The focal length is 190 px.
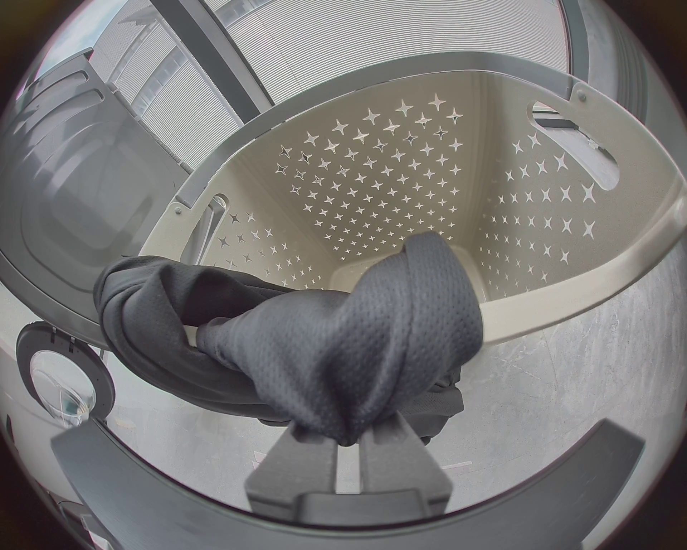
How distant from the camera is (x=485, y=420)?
0.208m

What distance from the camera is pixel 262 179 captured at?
23.5cm

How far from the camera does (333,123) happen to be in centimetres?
18.6

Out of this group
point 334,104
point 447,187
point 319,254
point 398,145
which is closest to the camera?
point 334,104

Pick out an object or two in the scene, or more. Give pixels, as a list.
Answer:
- dark garment (322, 344)
- cream laundry basket (573, 215)

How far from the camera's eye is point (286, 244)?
30.6 cm

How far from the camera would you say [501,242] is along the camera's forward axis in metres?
0.222

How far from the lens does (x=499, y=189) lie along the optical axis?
189 mm

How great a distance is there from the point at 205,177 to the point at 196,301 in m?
0.188

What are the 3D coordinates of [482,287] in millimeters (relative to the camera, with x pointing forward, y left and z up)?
(302, -261, -25)

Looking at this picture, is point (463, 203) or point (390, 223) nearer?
point (463, 203)

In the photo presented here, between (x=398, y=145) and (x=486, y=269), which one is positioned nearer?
(x=398, y=145)

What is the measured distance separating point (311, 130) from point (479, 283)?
0.377 m

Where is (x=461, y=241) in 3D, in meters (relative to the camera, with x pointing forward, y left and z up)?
(0.340, -0.239, 0.067)

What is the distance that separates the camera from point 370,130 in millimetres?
192

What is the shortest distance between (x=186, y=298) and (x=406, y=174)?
28.3cm

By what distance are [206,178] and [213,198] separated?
0.088ft

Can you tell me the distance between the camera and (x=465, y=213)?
0.276 metres
